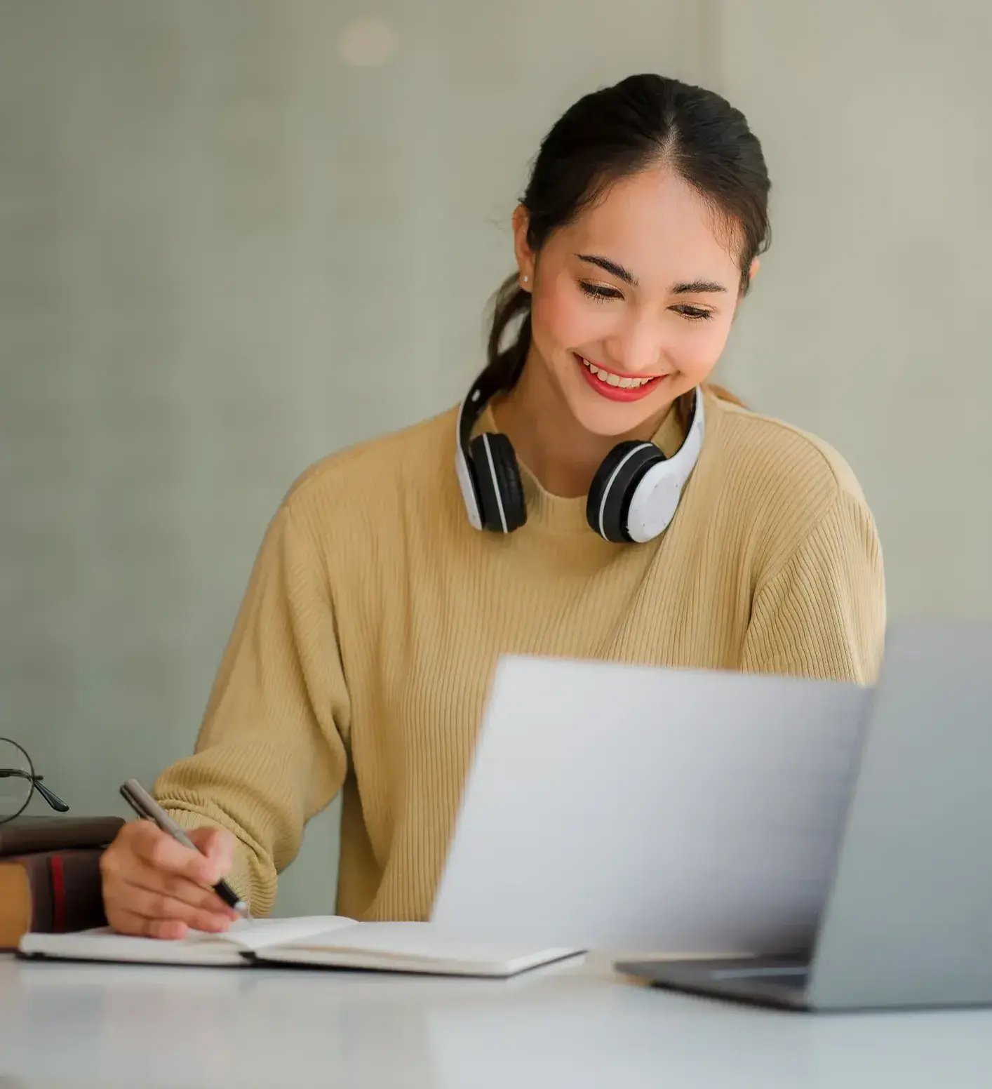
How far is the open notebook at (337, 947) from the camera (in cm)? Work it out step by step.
Opposite edges: (28, 933), (582, 954)
True size: about 30.2 cm
Size in the image = sqrt((582 - 28)^2 + (954 - 933)^2) = 554 px
Focal length: about 2940 px
Distance from the camera = focal length * true size / size in the image = 2940 * 30.2 / 554 = 160.3 cm
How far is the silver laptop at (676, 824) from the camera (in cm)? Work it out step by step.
Opposite edges: (458, 811), (847, 811)
True size: about 19.8 cm
Size in the image = 847 - 458 = 389 px
Distance from the camera = focal length * true size / size in the image = 2940 * 19.8 / 389 = 149.6 cm
